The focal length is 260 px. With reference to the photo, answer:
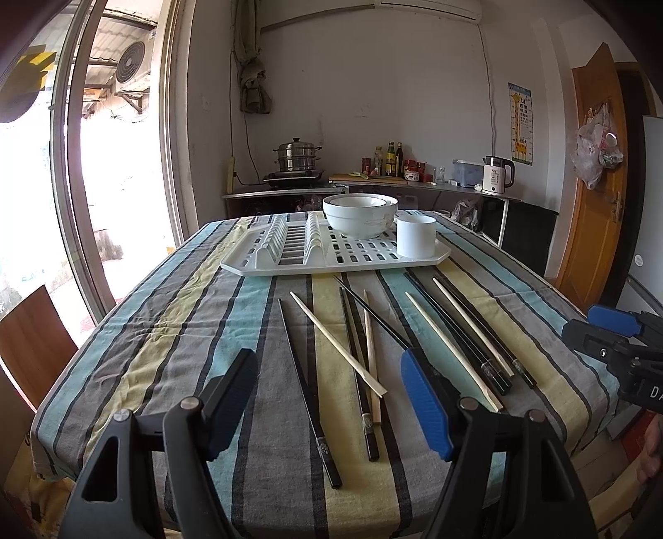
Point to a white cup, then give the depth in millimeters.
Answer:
(415, 235), 384 millimeters

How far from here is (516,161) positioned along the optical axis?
4.686 ft

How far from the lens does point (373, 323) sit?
27.6 centimetres

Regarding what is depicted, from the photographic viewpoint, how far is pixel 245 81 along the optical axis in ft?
4.215

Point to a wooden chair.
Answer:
[29,344]

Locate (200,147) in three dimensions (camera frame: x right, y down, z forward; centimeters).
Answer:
(-67.8, -73.5, 109.9)

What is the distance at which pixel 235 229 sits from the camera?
644 millimetres

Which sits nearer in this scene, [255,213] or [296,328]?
[296,328]

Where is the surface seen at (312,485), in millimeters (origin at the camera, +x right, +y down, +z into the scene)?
(-9, 125, 123)

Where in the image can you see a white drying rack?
(356,259)

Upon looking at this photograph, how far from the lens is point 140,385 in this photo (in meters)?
0.184

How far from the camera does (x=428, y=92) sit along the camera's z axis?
1.339 m

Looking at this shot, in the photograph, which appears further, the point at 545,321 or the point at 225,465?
the point at 545,321

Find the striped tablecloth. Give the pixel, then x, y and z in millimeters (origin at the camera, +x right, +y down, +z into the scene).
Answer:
[174, 315], at (-203, 40, 295)

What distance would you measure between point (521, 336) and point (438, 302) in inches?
4.69

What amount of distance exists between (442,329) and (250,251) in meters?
0.359

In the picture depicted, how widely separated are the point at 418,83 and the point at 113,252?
138.59 inches

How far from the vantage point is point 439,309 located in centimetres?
29.0

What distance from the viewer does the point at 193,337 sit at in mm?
254

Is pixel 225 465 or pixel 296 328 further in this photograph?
pixel 296 328

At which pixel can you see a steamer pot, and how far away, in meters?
(296, 155), 1.408 meters

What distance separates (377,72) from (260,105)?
2.878 ft
